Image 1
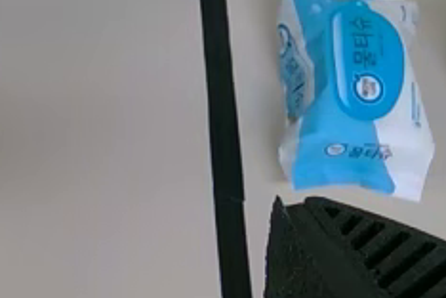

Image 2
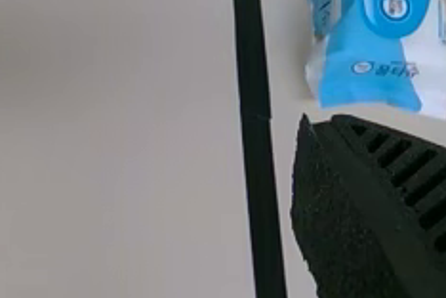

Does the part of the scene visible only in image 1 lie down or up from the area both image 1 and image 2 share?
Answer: Up.
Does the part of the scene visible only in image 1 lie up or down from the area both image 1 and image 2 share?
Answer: Up.
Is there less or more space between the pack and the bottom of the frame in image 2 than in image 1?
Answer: More.
